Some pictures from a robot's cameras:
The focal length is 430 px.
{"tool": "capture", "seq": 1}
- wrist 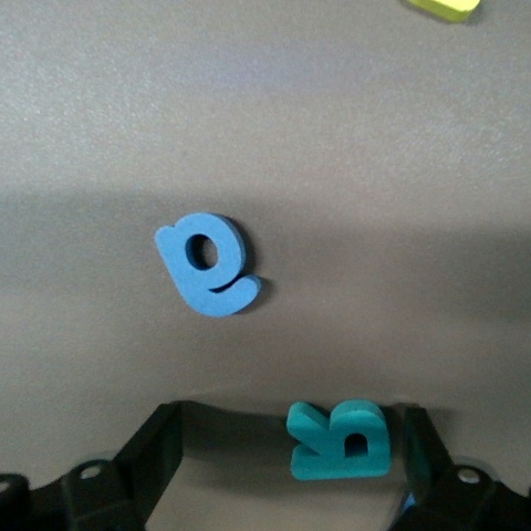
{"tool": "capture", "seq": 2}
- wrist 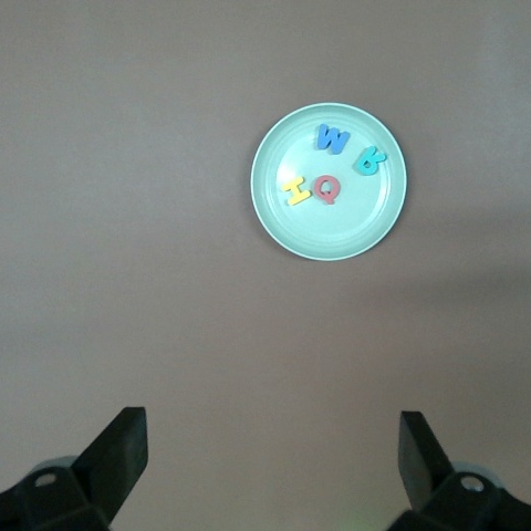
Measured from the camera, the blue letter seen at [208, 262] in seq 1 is 13.5 centimeters away.
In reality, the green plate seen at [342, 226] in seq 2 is 20.0 centimeters wide.
